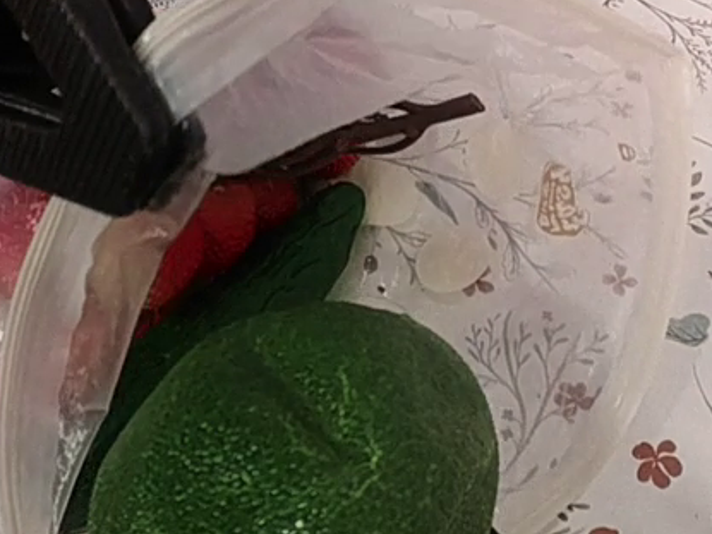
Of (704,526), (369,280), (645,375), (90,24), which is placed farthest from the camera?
(369,280)

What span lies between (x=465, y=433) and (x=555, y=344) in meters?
0.130

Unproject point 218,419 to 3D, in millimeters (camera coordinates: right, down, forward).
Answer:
(-16, 19, 68)

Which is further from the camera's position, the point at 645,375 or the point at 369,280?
the point at 369,280

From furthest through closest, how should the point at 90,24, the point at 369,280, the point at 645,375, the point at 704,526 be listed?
the point at 369,280, the point at 645,375, the point at 704,526, the point at 90,24

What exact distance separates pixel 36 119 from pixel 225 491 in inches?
2.24

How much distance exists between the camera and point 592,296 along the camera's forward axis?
0.200 metres

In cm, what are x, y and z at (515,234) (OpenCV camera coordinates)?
(6.2, -1.2, 22.2)

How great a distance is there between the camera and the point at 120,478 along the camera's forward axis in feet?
0.217

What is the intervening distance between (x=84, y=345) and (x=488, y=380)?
13.5cm

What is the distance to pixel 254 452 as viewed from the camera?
0.065 meters

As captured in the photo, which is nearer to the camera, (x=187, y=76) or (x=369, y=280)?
(x=187, y=76)

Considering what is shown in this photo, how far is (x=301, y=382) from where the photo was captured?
0.240 feet

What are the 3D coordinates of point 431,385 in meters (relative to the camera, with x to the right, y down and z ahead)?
(0.010, 0.016, 0.078)

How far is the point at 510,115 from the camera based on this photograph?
0.845ft

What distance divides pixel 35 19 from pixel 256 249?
140mm

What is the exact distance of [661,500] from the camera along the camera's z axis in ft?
0.513

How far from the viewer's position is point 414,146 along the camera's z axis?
26.0 centimetres

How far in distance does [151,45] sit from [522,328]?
164mm

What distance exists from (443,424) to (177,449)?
1.33 inches

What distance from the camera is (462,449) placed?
74mm

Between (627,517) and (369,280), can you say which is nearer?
(627,517)

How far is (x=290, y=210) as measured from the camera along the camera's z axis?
215 millimetres
